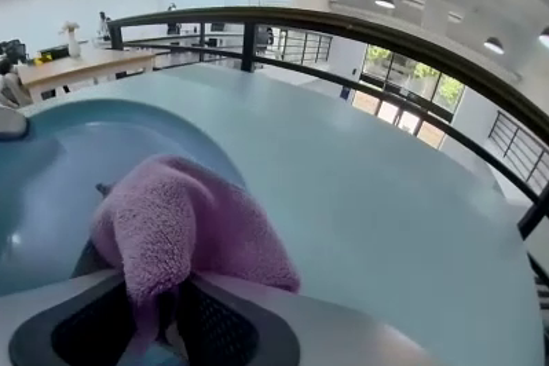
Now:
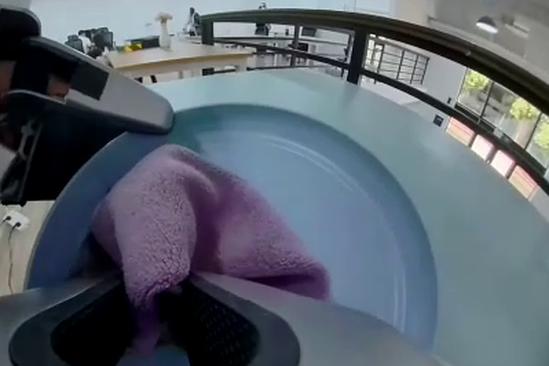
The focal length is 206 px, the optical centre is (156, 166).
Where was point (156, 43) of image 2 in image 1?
[66, 52]
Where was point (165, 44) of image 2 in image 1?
[75, 53]
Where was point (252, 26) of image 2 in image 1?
[164, 27]
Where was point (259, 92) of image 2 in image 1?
[150, 92]
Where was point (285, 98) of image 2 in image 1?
[172, 93]
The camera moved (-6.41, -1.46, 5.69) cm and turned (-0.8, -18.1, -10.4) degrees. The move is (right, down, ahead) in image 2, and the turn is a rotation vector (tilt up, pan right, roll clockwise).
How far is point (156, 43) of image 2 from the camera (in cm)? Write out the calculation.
Match in image 1: (66, 52)
Lens distortion: too large to triangulate
Estimated depth ≈ 169.0 cm
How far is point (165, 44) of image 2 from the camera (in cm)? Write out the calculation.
Match in image 1: (75, 53)
Lens distortion: too large to triangulate
Estimated depth ≈ 159.3 cm
